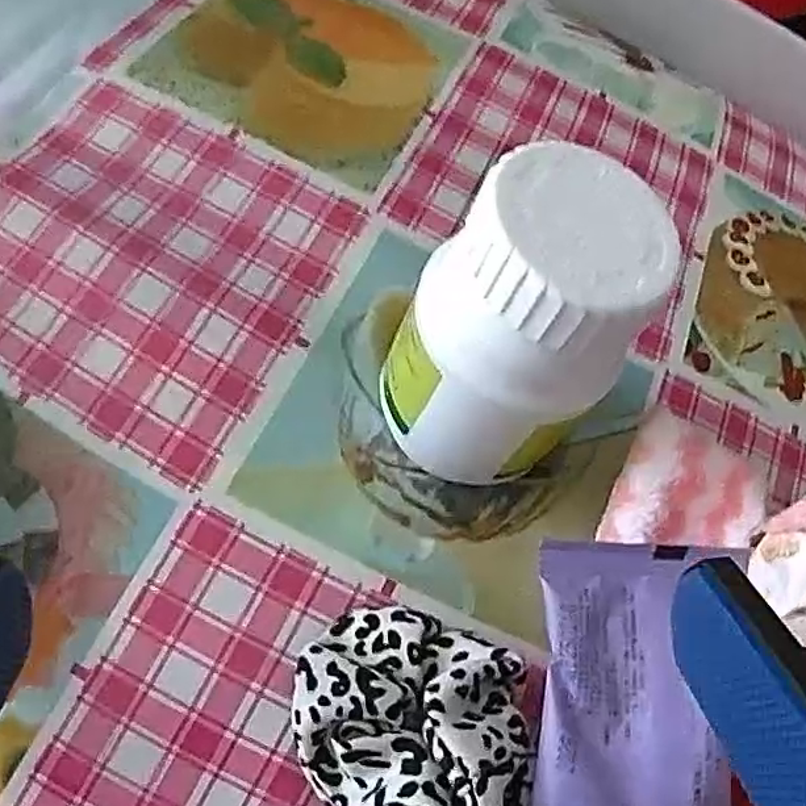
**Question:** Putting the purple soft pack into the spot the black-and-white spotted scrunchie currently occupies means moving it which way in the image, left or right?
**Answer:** Left

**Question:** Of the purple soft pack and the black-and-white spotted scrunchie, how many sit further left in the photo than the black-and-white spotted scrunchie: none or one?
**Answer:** None

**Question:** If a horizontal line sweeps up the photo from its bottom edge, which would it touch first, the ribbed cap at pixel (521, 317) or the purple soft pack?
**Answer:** The purple soft pack

